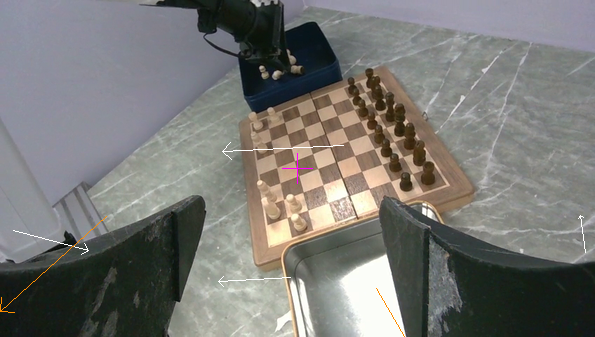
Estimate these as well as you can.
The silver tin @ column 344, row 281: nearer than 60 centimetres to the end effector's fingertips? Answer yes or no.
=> yes
